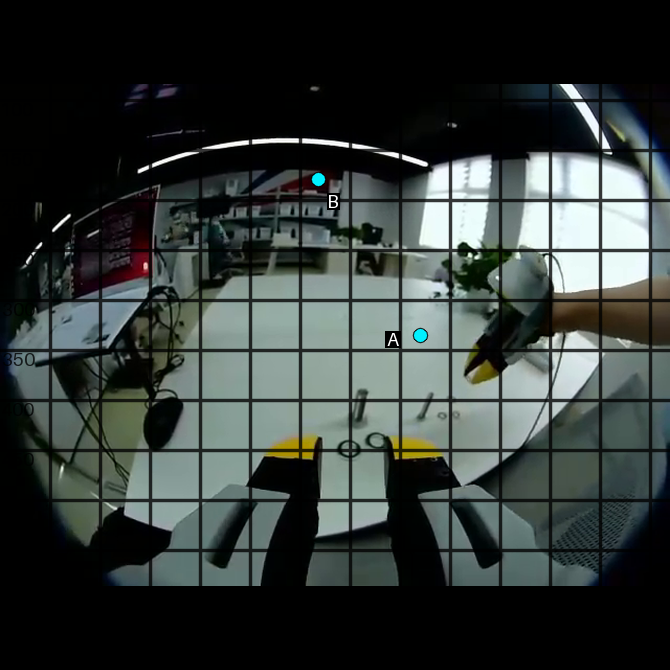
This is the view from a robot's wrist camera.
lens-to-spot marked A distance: 66.7 centimeters
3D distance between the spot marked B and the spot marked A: 559.5 centimeters
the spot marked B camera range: 446.8 centimeters
